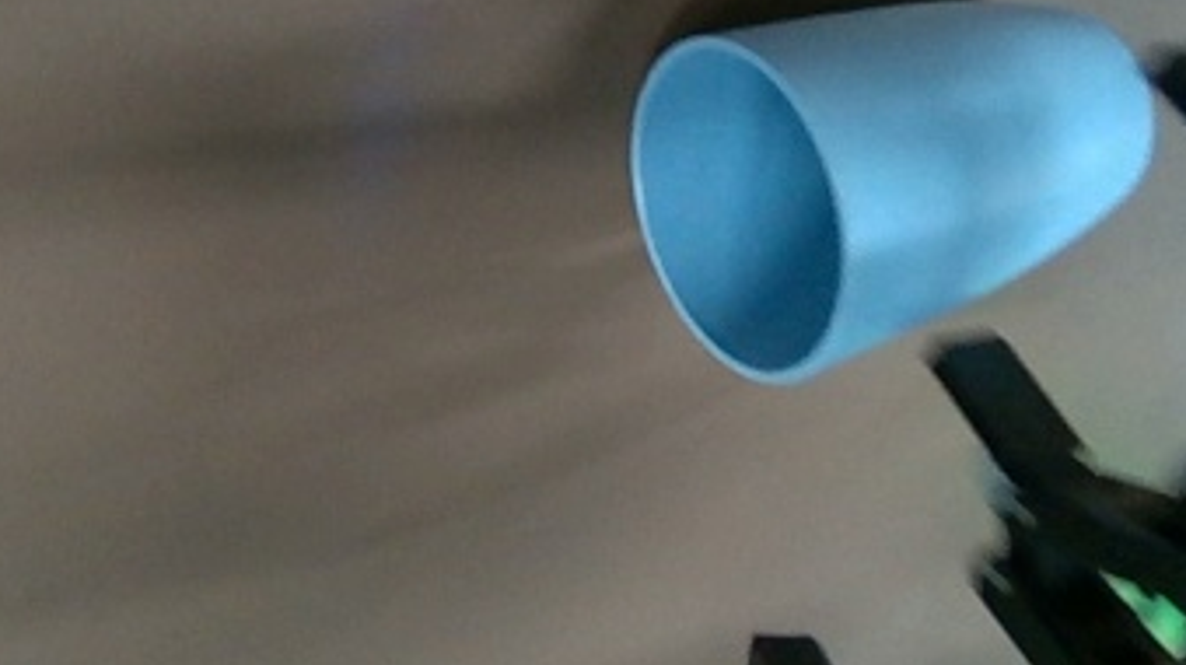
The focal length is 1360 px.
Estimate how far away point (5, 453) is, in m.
0.32
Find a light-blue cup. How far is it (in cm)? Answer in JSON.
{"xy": [848, 173], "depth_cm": 25.5}
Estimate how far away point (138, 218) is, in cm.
29.1
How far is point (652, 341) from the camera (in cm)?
38.9
